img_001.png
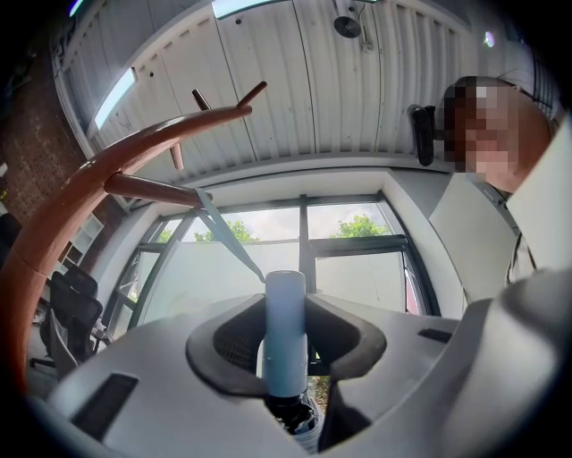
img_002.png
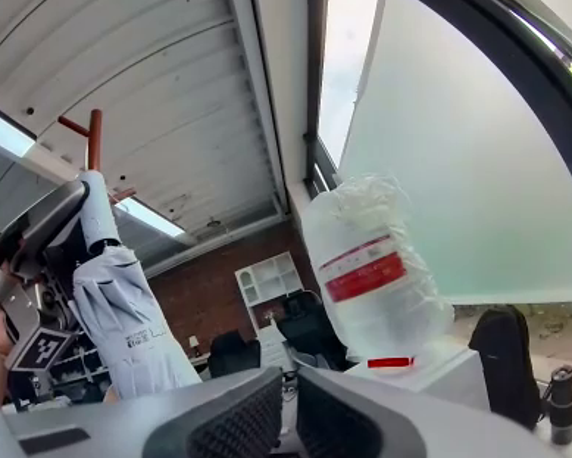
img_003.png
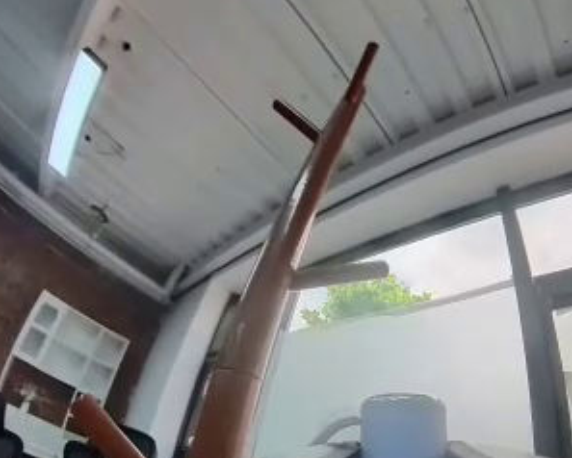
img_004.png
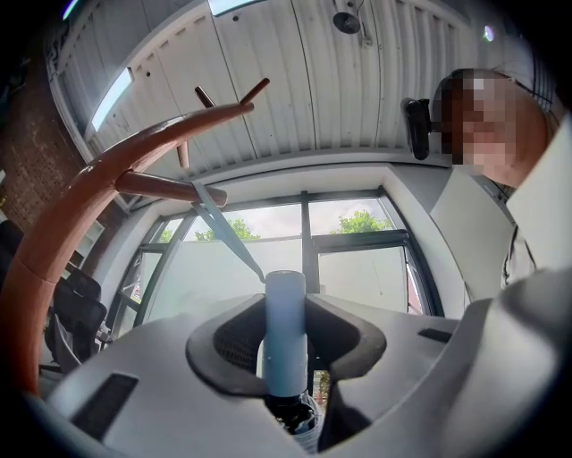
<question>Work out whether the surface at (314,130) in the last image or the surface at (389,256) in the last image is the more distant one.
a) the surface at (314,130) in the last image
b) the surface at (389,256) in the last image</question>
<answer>a</answer>
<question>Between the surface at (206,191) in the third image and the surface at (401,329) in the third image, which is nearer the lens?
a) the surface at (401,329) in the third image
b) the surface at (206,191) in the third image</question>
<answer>a</answer>
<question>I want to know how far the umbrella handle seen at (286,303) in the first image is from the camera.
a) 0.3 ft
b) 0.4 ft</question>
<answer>a</answer>
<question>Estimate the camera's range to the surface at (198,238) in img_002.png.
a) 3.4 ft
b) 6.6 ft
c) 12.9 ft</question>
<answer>c</answer>
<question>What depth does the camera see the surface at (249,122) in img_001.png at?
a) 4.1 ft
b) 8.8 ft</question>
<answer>a</answer>
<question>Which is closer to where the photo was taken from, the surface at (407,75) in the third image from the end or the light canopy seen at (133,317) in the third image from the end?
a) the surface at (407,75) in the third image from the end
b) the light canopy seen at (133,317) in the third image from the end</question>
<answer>b</answer>
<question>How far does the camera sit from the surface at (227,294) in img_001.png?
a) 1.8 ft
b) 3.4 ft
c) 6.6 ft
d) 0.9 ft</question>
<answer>b</answer>
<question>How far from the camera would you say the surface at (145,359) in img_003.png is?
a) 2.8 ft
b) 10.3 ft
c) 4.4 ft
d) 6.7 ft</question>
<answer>b</answer>
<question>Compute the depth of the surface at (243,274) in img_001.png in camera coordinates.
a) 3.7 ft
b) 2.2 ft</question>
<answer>a</answer>
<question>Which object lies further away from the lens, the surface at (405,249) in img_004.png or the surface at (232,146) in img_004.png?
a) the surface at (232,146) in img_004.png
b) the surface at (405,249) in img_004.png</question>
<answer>a</answer>
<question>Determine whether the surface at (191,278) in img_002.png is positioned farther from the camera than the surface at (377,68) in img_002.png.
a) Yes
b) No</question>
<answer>a</answer>
